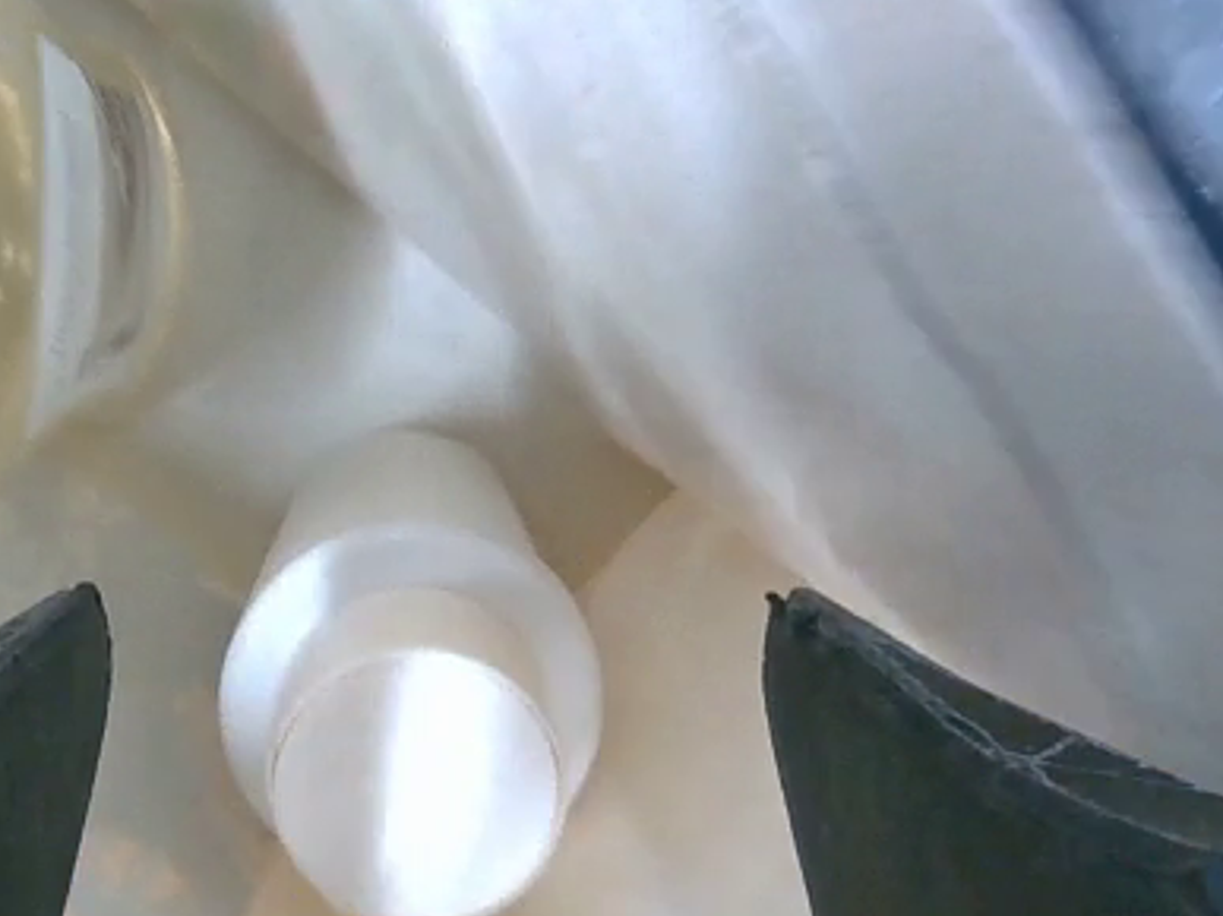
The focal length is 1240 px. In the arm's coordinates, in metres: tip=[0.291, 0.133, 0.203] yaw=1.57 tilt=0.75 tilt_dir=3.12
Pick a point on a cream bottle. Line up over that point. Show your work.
Cream bottle: at (402, 683)
Spot straight below the gripper: (427, 520)
Gap right in the picture ≈ -0.004 m
Gap up in the picture ≈ -0.016 m
Picture right, in the arm's axes = (cos(yaw), sin(yaw)) = (cos(1.57), sin(1.57)) = (0.001, 1.000)
Picture up, in the arm's axes = (-sin(yaw), cos(yaw)) = (-1.000, 0.001)
Move = gap right · picture right + gap up · picture up = -0.004 · (0.001, 1.000) + (-0.016) · (-1.000, 0.001) = (0.016, -0.004) m
New position = tip + move = (0.291, 0.133) + (0.016, -0.004) = (0.307, 0.129) m
Distance to move = √(0.016² + (-0.004)²) = 0.016 m
Lined up already (within 0.02 m)? 0.016 < 0.02, so yes
